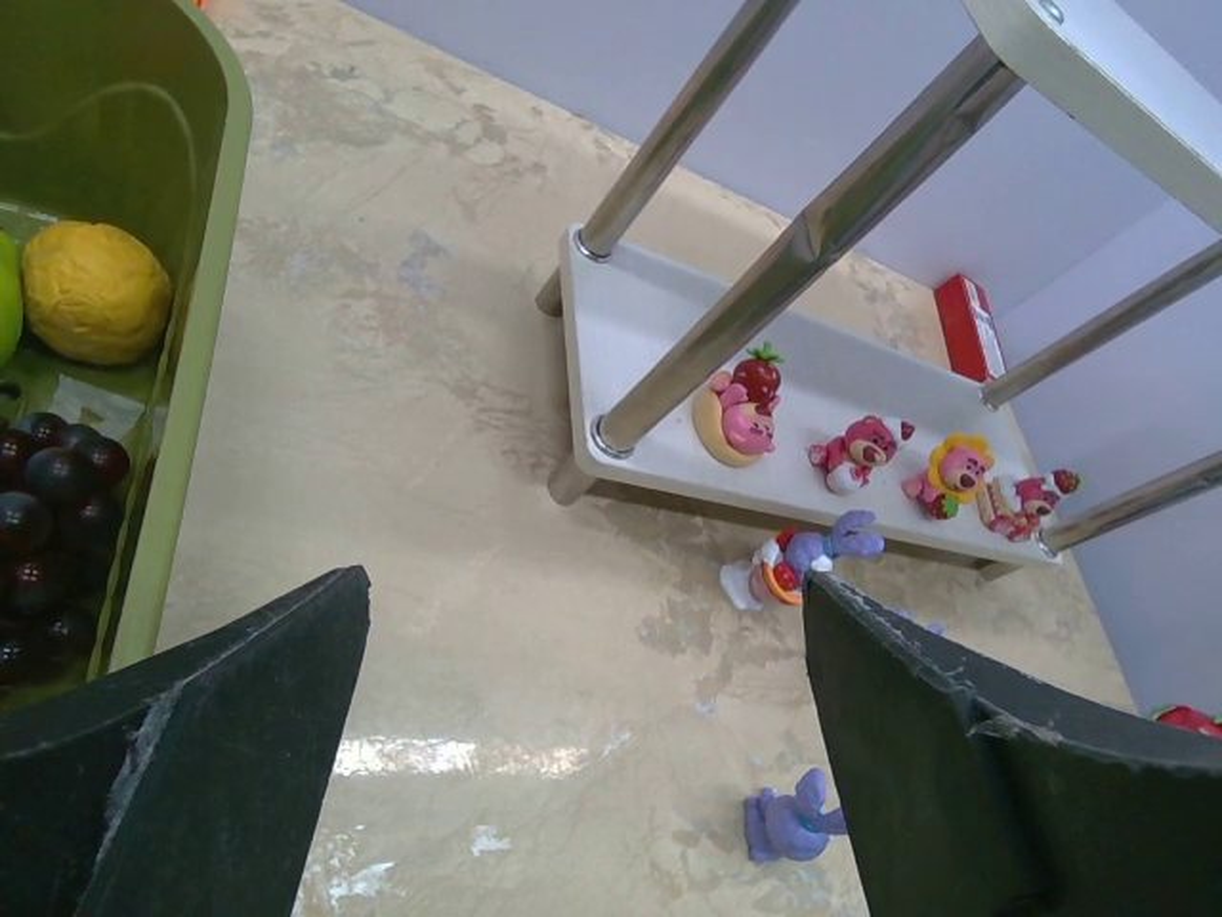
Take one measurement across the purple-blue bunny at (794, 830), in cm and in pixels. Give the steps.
Real span ≈ 3.7 cm
Endpoints: (778, 794), (807, 860)
Span in pixels = sqrt((807 - 778)^2 + (860 - 794)^2) = 72 px
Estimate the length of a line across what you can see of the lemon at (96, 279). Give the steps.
Real span ≈ 6.1 cm
Endpoints: (96, 224), (96, 363)
Span in pixels = 363 - 224 = 139 px
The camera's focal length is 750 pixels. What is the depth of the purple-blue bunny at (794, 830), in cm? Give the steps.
Depth = focal length * real span / span in pixels = 750 * 3.7 / 72 = 38.5 cm
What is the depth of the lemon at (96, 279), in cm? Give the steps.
Depth = focal length * real span / span in pixels = 750 * 6.1 / 139 = 32.9 cm
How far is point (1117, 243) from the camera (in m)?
0.92
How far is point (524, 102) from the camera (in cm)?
68.1
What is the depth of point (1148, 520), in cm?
82.0
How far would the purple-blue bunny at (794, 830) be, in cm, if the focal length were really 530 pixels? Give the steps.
Depth = focal length * real span / span in pixels = 530 * 3.7 / 72 = 27.2 cm
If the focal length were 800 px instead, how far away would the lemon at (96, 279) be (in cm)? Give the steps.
Depth = focal length * real span / span in pixels = 800 * 6.1 / 139 = 35.1 cm
